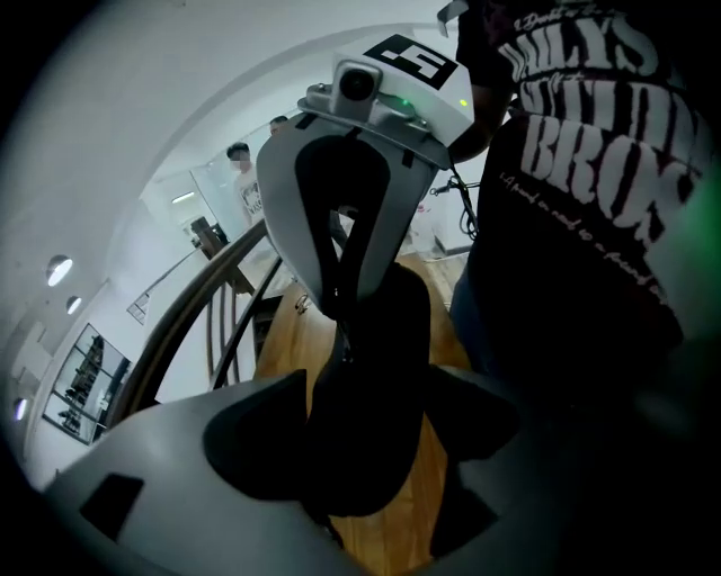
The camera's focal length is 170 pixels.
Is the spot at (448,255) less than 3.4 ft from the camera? No
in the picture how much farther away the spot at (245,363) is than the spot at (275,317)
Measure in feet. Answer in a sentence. Along the optical axis, the spot at (245,363) lies beyond the spot at (275,317) by 3.4 ft.
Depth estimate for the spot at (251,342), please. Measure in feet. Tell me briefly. The depth of the spot at (251,342) is 6.0 ft.
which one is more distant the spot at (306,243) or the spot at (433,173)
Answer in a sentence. Given the spot at (306,243) and the spot at (433,173), the farther one from the lens is the spot at (433,173).
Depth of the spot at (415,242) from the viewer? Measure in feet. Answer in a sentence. In camera coordinates, the spot at (415,242) has a depth of 6.2 ft.
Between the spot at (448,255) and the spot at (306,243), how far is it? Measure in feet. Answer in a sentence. Measured in 3D, the distance from the spot at (306,243) to the spot at (448,255) is 6.3 ft.
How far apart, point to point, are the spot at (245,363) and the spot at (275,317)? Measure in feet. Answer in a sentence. In the real scene, the spot at (245,363) and the spot at (275,317) are separated by 5.5 ft, point to point.
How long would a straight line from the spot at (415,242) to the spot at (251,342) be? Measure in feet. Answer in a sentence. The segment joining the spot at (415,242) and the spot at (251,342) has a length of 7.6 ft.
